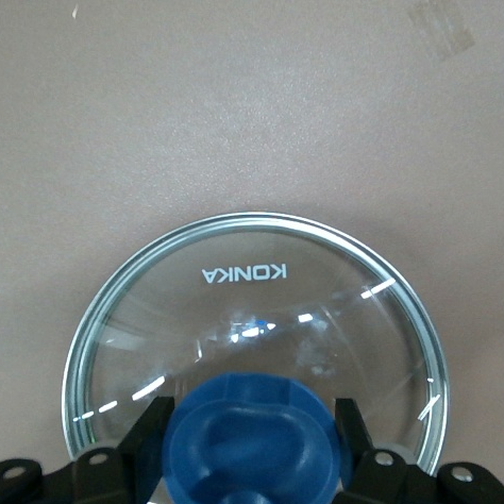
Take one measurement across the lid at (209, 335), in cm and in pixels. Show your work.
Actual size ≈ 16.2 cm
Edge pixels: (77, 330), (440, 346)
Size in the image = √((440 - 77)² + (346 - 330)²) = 363 px
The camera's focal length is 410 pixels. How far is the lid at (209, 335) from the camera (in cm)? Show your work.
Distance from the camera = focal length × actual size / size in the image = 410 × 16.2 / 363 = 18.3 cm
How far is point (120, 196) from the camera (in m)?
0.182
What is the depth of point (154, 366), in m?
0.186
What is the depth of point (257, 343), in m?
0.187
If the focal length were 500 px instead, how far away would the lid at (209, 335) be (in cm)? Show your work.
Distance from the camera = focal length × actual size / size in the image = 500 × 16.2 / 363 = 22.3 cm
